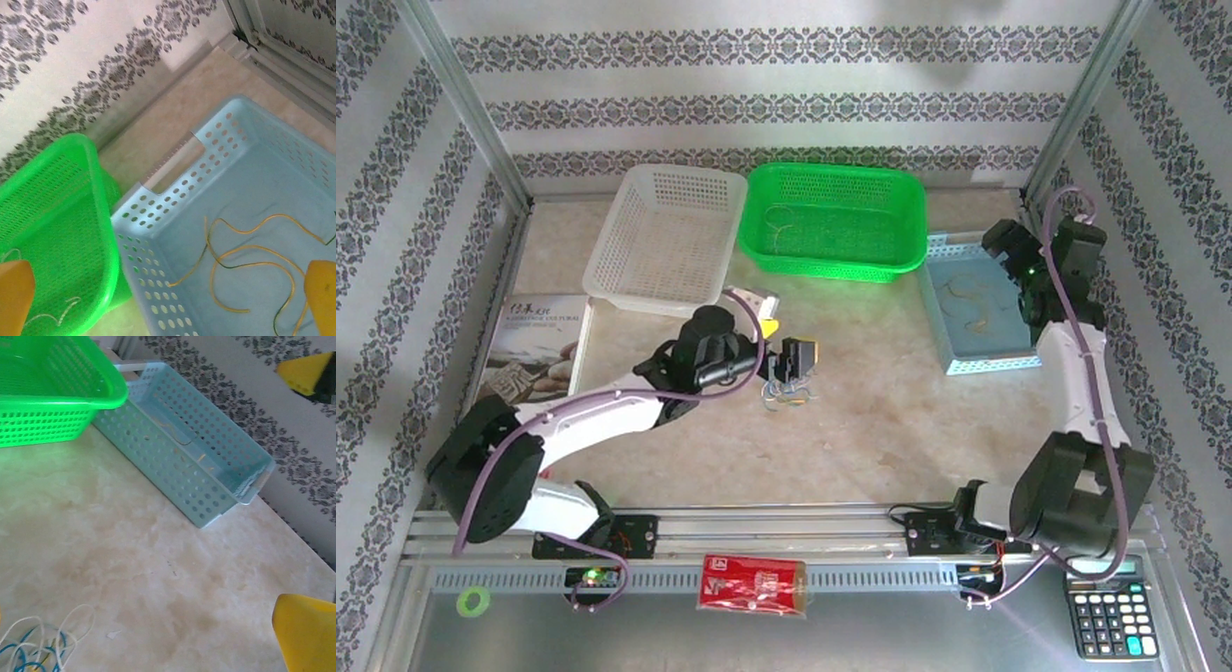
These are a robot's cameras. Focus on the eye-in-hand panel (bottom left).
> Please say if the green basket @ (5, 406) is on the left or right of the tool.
left
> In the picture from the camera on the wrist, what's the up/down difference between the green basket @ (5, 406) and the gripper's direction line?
4.5 centimeters up
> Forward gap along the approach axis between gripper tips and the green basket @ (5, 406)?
around 18.7 centimeters
